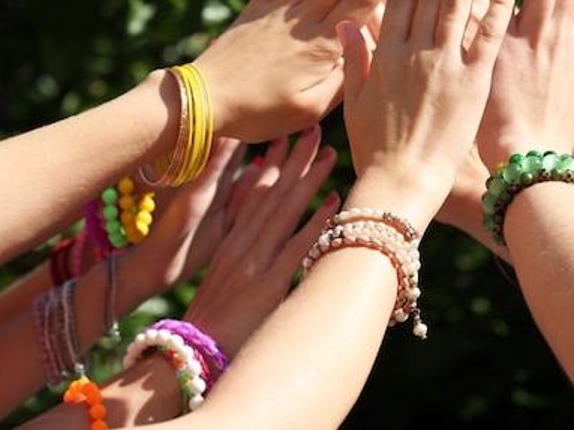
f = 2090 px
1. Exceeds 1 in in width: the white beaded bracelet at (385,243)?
Yep
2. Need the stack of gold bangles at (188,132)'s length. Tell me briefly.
2.8 in.
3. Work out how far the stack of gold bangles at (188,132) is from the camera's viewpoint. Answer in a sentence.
I'd say 48.0 in.
